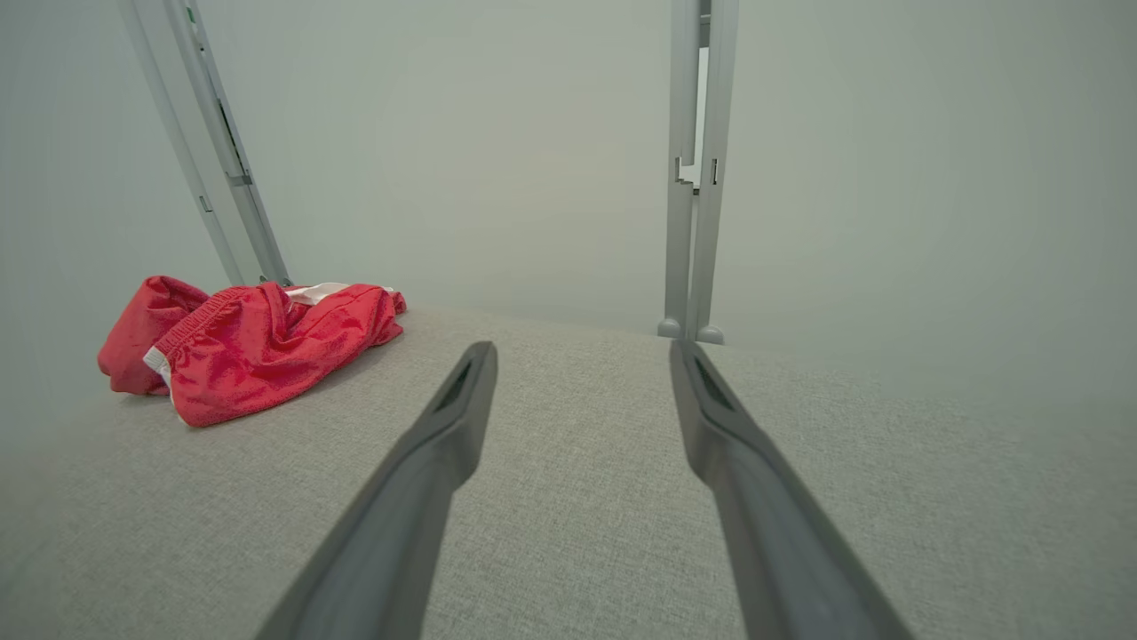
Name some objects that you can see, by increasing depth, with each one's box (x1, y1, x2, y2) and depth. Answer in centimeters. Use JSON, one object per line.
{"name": "grey metal post", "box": [686, 0, 738, 344], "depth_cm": 55.6}
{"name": "grey metal post", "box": [657, 0, 700, 338], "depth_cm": 57.0}
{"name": "grey metal post", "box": [165, 0, 290, 284], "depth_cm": 96.0}

